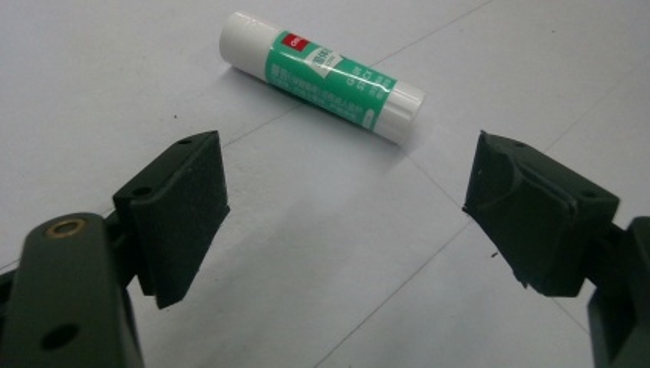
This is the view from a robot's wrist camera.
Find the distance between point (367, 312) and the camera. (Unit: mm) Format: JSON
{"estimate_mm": 121}
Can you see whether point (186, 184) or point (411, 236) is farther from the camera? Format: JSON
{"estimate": "point (411, 236)"}
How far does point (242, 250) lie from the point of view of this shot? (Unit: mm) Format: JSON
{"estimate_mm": 127}
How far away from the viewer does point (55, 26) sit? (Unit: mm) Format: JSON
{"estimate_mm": 171}
